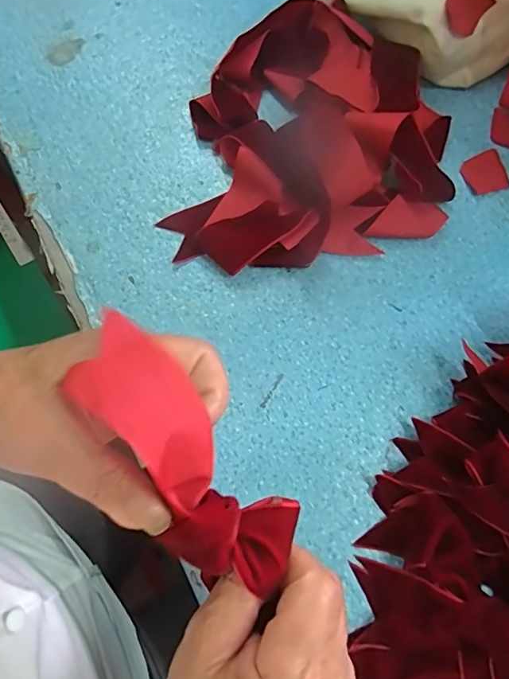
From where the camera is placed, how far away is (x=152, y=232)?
35.1 centimetres

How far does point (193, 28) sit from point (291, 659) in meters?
0.465

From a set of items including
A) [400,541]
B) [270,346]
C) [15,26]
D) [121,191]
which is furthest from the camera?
[15,26]

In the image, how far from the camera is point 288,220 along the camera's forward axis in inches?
13.33

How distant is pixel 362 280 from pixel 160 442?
0.713ft

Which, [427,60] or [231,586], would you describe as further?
[427,60]

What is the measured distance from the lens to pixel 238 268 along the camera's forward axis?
1.093ft

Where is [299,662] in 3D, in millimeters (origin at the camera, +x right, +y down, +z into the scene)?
(16, 112, 180)

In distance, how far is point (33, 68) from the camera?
39.8 centimetres

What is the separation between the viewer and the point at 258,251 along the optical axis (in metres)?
0.327

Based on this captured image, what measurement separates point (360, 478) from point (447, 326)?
0.119m

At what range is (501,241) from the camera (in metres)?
0.361

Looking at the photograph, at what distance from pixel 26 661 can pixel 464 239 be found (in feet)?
1.211

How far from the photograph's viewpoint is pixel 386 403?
0.319 metres

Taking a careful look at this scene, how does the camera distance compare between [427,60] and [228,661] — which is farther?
[427,60]

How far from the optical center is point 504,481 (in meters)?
0.257

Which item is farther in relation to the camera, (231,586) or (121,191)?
(121,191)

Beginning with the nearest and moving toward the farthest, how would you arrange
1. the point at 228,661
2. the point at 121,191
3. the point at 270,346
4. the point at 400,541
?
the point at 228,661 → the point at 400,541 → the point at 270,346 → the point at 121,191

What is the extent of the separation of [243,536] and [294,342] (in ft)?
0.494

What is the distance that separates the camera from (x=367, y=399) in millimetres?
319

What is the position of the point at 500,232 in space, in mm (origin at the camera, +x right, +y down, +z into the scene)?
(183, -81, 364)

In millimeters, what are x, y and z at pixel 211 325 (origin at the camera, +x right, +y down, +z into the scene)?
(-29, -11, 330)

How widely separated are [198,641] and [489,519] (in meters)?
0.157
